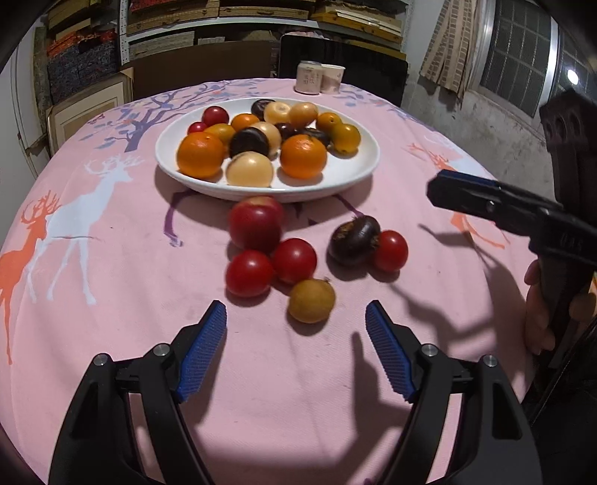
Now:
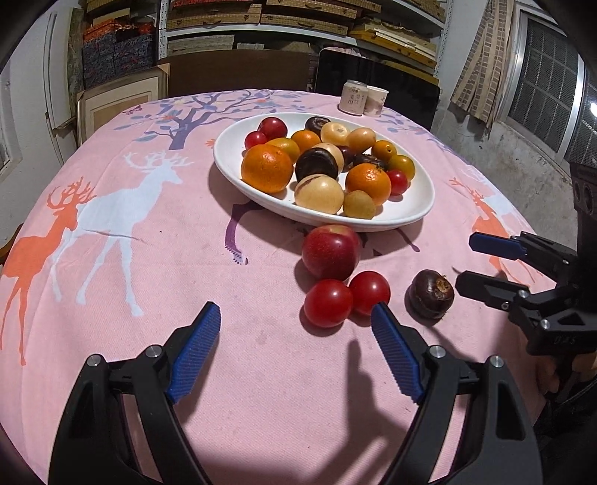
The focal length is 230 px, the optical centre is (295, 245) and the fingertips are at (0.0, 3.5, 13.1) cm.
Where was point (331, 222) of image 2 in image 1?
[254, 195]
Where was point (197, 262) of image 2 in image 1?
[139, 250]
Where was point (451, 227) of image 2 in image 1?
[405, 191]
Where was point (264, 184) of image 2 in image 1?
[196, 170]
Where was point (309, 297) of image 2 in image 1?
[226, 269]
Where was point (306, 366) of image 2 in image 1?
[233, 339]
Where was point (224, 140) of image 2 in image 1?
[167, 135]
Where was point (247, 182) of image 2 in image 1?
[180, 171]
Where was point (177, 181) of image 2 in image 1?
[127, 180]
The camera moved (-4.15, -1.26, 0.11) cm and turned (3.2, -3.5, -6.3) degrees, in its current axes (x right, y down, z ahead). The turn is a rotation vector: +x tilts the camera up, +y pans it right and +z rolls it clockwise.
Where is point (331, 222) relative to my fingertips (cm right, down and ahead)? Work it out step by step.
Same point in image 1: (254, 195)
Lens distortion: small
Corrected for the turn = (254, 195) rotated by (-3.2, 3.5, 6.3) degrees = (274, 205)
Shift in x = 274 − 331 = -57 px
Pixels from centre = 274 − 295 = -21 px
Depth = (focal length × move right − pixels from centre × move ahead) / shift = (230 × (-4.15) − (-21) × 0.11) / (-57) = (-954.5 − (-2.31)) / (-57) = -952.19 / (-57) = 16.7 cm
Right of the camera = (x − centre x) × depth / focal length = (331 − 295) × 16.7 / 230 = 2.6 cm
Down from the camera = (y − centre y) × depth / focal length = (222 − 245) × 16.7 / 230 = -1.7 cm
From the fingertips = (right, down, depth) − fingertips = (2.6, -1.7, 16.7) − (0.0, 3.5, 13.1) = (2.6, -5.2, 3.6) cm
Between the fingers? no
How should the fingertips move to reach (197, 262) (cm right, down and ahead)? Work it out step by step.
Same point in image 1: (139, 250)
Lens distortion: too large to triangulate
Depth ≈ 15.7 cm
Right of the camera ≈ -7.2 cm
Down from the camera ≈ 1.2 cm
From the fingertips = (right, down, depth) − fingertips = (-7.2, 1.2, 15.7) − (0.0, 3.5, 13.1) = (-7.2, -2.3, 2.6) cm
Between the fingers? no
